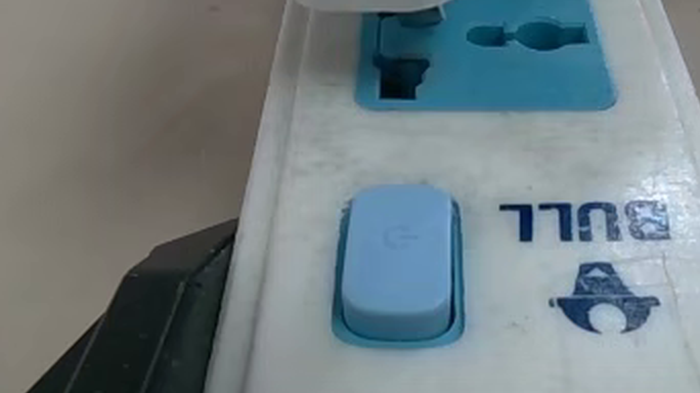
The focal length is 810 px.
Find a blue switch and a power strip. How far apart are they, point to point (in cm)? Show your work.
Blue switch: pixel (398, 295), depth ≈ 7.9 cm
Power strip: pixel (613, 389), depth ≈ 7.4 cm
Offset across the image ≈ 2.1 cm
Depth offset = 7.9 − 7.4 = 0.5 cm
Total distance = √(offset across the image² + depth offset²) = √(2.1² + 0.5²) = 2.2 cm
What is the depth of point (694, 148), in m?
0.097
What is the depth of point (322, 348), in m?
0.077
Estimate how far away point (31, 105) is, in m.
0.161
